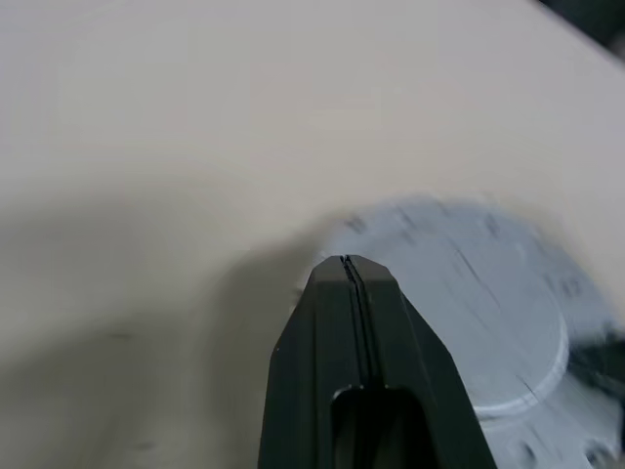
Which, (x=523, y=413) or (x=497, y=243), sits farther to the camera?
(x=497, y=243)

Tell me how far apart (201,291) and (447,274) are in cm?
8.0

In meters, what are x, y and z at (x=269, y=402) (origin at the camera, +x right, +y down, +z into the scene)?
(-0.007, 0.025, 0.059)

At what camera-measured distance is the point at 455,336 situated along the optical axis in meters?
0.093

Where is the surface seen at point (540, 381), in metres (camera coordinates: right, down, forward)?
(0.054, 0.034, 0.089)

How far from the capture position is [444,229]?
111 millimetres

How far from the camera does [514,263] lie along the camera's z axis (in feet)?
0.357

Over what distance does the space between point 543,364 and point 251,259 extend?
97 mm

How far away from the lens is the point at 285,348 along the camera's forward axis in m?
0.065

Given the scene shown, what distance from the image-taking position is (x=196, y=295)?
0.130 meters

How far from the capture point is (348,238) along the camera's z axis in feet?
0.352

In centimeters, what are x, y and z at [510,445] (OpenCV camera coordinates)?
(4.4, 4.6, 8.3)

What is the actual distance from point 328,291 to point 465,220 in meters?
0.064

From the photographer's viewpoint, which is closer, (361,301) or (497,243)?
(361,301)

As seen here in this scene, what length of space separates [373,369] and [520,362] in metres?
0.053

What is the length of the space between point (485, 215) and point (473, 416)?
3.03 inches

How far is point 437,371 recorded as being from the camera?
6.0 cm

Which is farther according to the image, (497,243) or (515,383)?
(497,243)

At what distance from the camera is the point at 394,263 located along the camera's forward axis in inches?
4.06

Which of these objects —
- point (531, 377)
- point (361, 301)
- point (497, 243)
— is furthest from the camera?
point (497, 243)

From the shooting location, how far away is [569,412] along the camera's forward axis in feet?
0.322

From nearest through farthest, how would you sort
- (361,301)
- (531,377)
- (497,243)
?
(361,301) → (531,377) → (497,243)

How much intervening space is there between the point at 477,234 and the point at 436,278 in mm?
23
